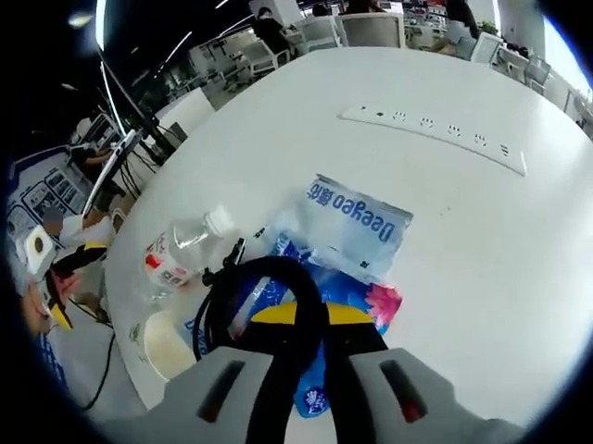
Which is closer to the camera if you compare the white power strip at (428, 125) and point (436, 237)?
Going with point (436, 237).
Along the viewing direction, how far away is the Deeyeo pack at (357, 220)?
About 6.2 inches from the camera.
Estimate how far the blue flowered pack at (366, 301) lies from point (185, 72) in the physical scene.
I'd say 218.5 inches.
